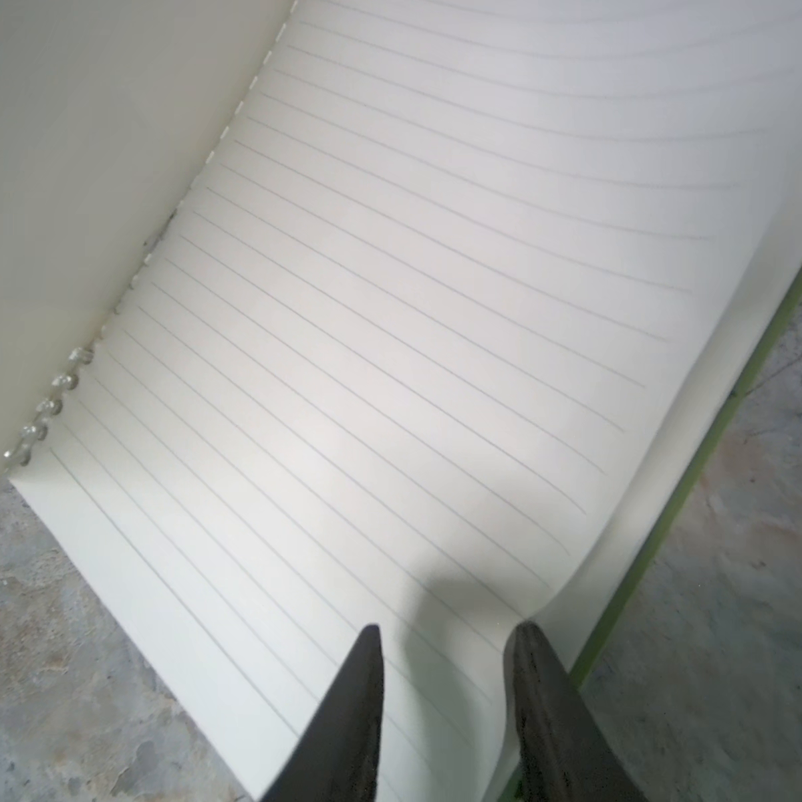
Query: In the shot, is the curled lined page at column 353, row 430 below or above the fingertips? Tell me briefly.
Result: The curled lined page at column 353, row 430 appears above the fingertips in the shot.
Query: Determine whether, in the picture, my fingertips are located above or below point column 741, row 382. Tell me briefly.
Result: The fingertips appear below point column 741, row 382 in the picture.
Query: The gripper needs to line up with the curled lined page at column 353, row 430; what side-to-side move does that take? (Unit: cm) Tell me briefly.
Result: Approximately 2.5 centimeters to the left.
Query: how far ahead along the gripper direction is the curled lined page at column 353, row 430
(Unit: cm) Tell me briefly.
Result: 4.1 centimeters.
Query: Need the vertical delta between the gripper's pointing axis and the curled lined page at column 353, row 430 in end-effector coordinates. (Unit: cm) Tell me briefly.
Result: About 2.7 centimeters up.
